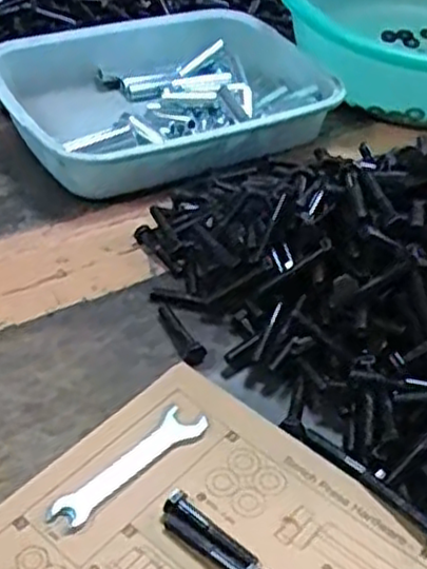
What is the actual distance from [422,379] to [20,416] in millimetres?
265

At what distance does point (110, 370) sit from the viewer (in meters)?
0.542

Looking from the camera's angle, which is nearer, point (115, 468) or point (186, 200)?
point (115, 468)

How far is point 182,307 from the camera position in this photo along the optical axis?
595 millimetres

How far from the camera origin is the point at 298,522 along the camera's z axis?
1.457 ft

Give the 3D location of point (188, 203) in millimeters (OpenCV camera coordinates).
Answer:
(-22, -70, 675)

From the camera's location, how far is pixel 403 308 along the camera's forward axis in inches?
19.69

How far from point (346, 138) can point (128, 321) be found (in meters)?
0.370

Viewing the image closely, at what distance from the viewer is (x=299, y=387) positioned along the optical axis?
0.536 meters

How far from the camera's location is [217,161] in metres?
0.719

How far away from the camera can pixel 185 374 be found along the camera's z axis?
0.522 m

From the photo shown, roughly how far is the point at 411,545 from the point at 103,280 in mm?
311

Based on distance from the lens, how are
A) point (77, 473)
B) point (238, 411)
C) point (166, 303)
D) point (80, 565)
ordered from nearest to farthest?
point (80, 565) < point (77, 473) < point (238, 411) < point (166, 303)

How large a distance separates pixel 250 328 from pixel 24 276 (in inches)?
7.37

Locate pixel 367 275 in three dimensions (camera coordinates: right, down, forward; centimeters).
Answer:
(10.3, -0.6, 51.6)

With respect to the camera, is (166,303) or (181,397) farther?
(166,303)

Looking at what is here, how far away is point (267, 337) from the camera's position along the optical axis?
54.9 cm

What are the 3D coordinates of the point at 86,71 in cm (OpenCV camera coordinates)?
(-13.7, -23.0, 84.4)

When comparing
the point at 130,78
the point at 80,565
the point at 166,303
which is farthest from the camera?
the point at 130,78

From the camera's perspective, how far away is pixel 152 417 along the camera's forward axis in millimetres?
488

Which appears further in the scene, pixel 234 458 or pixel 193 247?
pixel 193 247

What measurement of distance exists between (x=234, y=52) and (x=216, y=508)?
1.957 ft

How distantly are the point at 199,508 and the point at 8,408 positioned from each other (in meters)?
0.152
